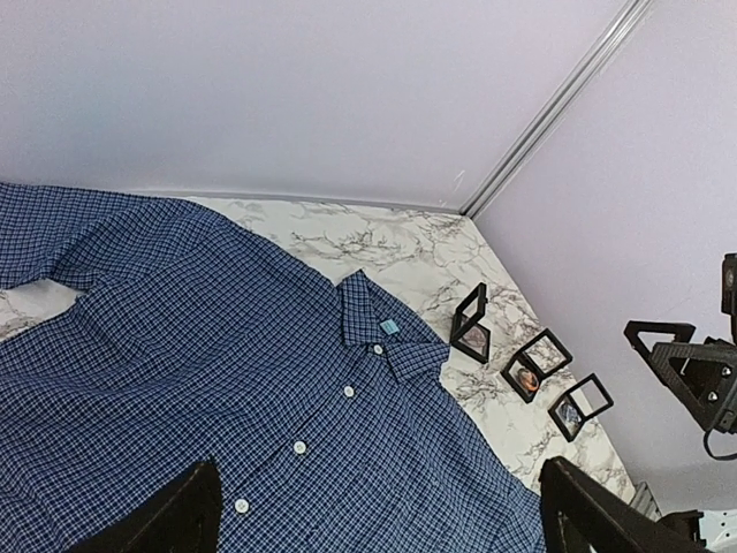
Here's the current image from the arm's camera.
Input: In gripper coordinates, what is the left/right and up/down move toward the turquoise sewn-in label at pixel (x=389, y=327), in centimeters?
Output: Right: 1.6cm, then down: 17.7cm.
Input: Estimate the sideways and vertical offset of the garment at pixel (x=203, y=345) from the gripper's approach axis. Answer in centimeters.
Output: Left: 18.2cm, then down: 12.7cm.
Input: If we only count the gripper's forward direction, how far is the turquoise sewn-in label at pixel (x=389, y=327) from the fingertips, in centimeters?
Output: 37.7cm.
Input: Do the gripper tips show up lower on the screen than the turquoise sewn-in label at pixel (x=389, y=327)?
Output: Yes.
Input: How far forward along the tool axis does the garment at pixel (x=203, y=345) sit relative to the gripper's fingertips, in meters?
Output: 0.252m.
